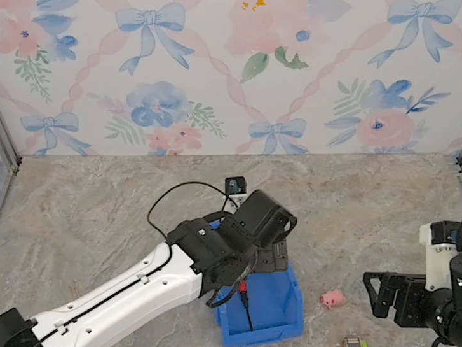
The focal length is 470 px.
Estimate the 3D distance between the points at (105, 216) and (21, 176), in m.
0.266
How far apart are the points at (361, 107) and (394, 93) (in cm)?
7.8
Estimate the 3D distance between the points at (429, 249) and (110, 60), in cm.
75.8
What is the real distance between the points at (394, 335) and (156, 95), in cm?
73.5
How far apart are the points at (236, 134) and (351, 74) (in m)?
0.309
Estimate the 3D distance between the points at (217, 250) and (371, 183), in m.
0.735
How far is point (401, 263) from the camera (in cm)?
103.0
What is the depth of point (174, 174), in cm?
119.8
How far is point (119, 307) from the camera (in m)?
0.485
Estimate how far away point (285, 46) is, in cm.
102.4
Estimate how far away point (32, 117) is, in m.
1.165
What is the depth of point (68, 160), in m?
1.225
